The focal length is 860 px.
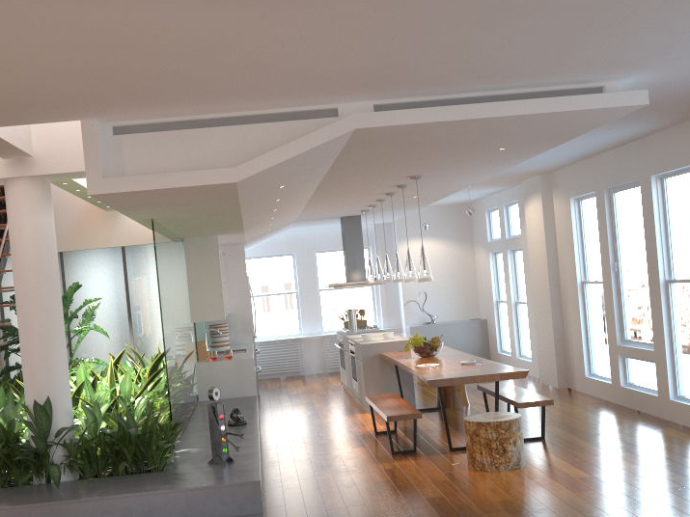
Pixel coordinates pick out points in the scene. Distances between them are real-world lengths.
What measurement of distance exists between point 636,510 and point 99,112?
161 inches

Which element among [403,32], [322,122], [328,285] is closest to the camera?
[403,32]

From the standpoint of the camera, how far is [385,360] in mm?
10228

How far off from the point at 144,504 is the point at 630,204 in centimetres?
587

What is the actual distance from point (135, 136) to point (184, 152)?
1.02 feet

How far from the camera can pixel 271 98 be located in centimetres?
495

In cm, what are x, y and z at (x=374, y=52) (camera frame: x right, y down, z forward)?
(14, -99, 416)

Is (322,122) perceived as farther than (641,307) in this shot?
No

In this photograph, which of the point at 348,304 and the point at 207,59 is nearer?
the point at 207,59

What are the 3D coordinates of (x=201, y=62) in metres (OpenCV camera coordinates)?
(-0.67, -0.91, 4.00)

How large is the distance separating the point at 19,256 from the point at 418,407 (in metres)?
5.65

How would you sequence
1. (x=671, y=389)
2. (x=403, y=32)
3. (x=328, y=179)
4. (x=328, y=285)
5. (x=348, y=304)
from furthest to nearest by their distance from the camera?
(x=348, y=304) → (x=328, y=285) → (x=671, y=389) → (x=328, y=179) → (x=403, y=32)

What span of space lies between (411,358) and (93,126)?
5.17m

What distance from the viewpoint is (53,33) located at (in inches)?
132

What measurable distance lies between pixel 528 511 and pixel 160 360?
174 inches

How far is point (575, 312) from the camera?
1044cm

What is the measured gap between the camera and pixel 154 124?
520 cm

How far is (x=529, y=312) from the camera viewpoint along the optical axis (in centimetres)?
1217

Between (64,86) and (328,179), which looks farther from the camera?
(328,179)

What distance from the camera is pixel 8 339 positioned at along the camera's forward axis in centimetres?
929

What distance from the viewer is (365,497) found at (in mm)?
6319

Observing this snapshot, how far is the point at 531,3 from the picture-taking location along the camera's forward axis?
364 cm

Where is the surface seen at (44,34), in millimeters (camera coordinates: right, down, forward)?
(-1179, -881, 3346)
